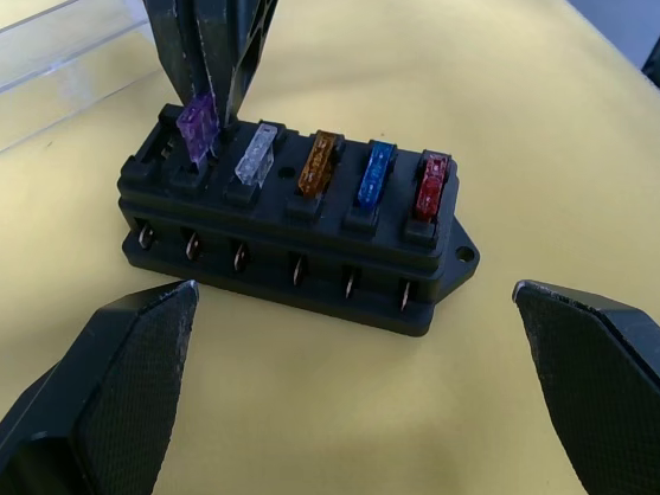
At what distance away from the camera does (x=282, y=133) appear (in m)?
0.142

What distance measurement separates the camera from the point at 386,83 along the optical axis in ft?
0.664

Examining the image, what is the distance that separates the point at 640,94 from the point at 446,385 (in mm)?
160

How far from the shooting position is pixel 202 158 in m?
0.130

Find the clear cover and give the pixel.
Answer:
[34, 65]

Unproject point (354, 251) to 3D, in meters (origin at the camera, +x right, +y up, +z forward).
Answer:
(0.006, -0.001, 0.126)

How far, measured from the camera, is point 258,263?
0.458 ft

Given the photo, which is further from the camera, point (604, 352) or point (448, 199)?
point (448, 199)

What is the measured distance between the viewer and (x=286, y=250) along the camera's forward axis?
0.430 feet

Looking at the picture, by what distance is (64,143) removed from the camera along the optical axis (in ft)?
0.578

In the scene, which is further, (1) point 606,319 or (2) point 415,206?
(2) point 415,206

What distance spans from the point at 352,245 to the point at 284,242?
0.73 inches

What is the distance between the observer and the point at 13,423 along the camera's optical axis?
0.181 feet

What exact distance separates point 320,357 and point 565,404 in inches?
2.61

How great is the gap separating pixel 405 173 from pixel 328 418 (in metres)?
0.071

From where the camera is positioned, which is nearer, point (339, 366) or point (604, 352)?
point (604, 352)

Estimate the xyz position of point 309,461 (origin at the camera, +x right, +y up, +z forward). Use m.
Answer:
(-0.005, -0.051, 0.113)

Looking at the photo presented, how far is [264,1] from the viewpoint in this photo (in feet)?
0.397
